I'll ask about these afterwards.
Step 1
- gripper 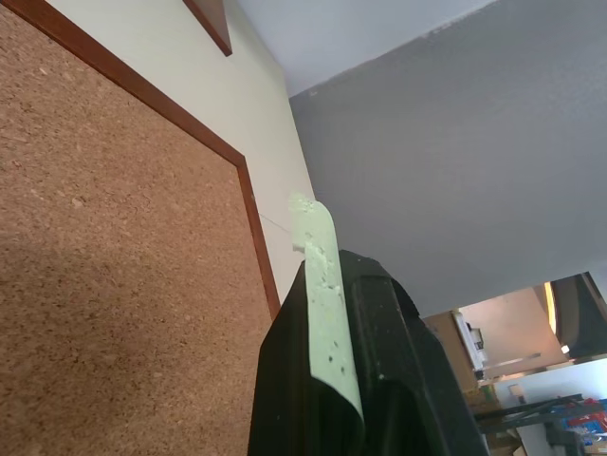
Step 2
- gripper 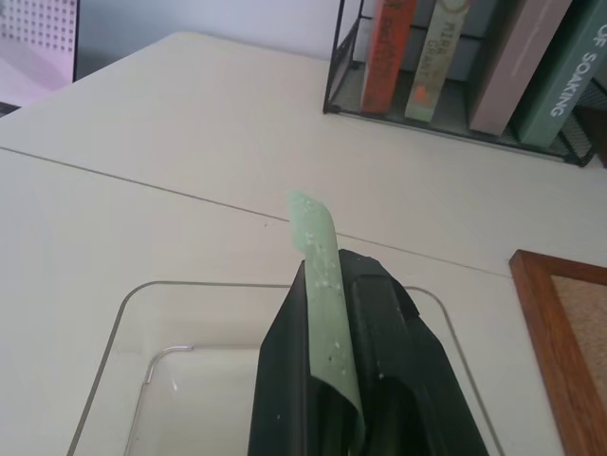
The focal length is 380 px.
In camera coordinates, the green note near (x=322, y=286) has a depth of 7.2 centimetres.
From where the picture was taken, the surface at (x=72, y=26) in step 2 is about 55.2 centimetres away.
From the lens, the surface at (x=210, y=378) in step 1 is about 18.6 centimetres away.
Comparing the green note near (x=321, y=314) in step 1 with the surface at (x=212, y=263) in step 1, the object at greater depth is the surface at (x=212, y=263) in step 1.
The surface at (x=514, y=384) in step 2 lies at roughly 20.8 centimetres from the camera.
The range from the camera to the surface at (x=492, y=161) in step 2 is 39.7 centimetres.
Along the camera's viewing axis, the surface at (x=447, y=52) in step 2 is 38.0 centimetres out.
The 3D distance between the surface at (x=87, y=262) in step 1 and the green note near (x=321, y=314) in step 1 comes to 11.3 centimetres.
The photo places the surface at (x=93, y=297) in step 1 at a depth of 13.7 centimetres.
